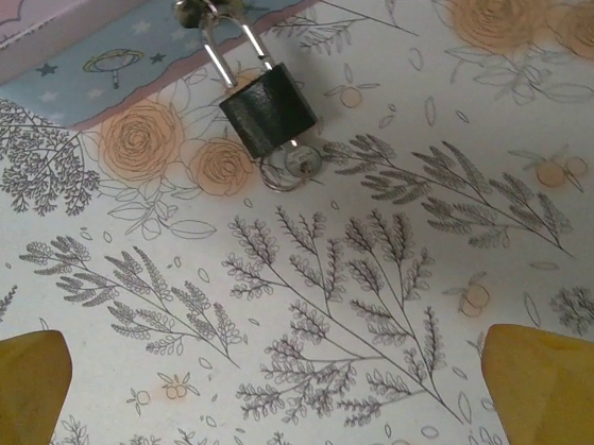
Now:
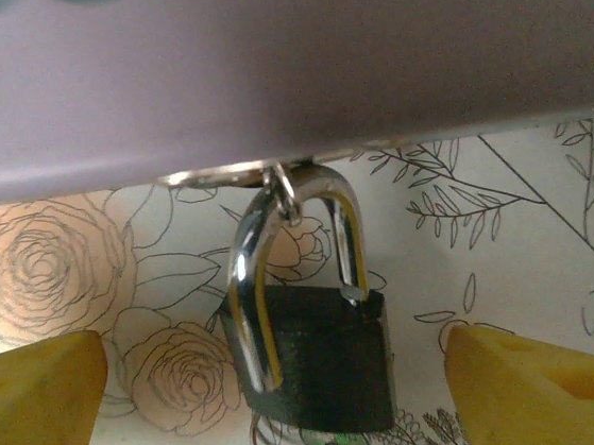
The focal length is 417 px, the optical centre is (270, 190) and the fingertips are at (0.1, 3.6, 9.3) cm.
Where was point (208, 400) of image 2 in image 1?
[236, 173]
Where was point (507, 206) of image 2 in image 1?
[349, 26]
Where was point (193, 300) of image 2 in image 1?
[213, 126]
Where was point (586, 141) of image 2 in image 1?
out of view
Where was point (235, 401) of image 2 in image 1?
[250, 168]
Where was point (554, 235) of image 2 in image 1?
[379, 30]
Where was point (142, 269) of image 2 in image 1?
[184, 121]
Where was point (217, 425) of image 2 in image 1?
[245, 184]
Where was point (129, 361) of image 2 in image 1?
[191, 167]
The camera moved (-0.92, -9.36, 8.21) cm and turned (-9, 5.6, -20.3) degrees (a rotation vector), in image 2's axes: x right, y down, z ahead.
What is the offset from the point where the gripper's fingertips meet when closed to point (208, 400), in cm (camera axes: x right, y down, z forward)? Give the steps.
Same point in image 1: (236, 173)
Lens distortion: small
Corrected for the turn = (236, 173) rotated by (9, -5.6, 20.3) degrees = (214, 89)
Shift in y = 89 - 400 = -311 px
Pixels from centre = 89 - 190 = -101 px
Depth = (focal length * move down - pixels from centre * move ahead) / shift = (417 * (-9.36) - (-101) * 8.21) / (-311) = (-3903.12 - (-829.21)) / (-311) = -3073.91 / (-311) = 9.9 cm
Right of the camera = (x - centre x) * depth / focal length = (208 - 270) * 9.9 / 417 = -1.5 cm
Down from the camera = (y - centre y) * depth / focal length = (400 - 190) * 9.9 / 417 = 5.0 cm
From the fingertips = (right, down, depth) - fingertips = (-1.5, 5.0, 9.9) - (0.1, 3.6, 9.3) = (-1.6, 1.4, 0.6) cm
If I closed now, would that point be between the fingertips? maybe
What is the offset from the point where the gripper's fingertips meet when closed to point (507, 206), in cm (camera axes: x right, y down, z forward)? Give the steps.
Same point in image 1: (349, 26)
Lens distortion: small
Corrected for the turn = (349, 26) rotated by (9, -5.6, 20.3) degrees = (378, -16)
Shift in y = -16 - 206 = -222 px
Pixels from centre = -16 - 190 = -206 px
Depth = (focal length * move down - pixels from centre * move ahead) / shift = (417 * (-9.36) - (-206) * 8.21) / (-222) = (-3903.12 - (-1691.26)) / (-222) = -2211.86 / (-222) = 10.0 cm
Right of the camera = (x - centre x) * depth / focal length = (507 - 270) * 10.0 / 417 = 5.7 cm
Down from the camera = (y - centre y) * depth / focal length = (206 - 190) * 10.0 / 417 = 0.4 cm
From the fingertips = (right, down, depth) - fingertips = (5.7, 0.4, 10.0) - (0.1, 3.6, 9.3) = (5.6, -3.2, 0.7) cm
If I closed now, would that point be between the fingertips? no
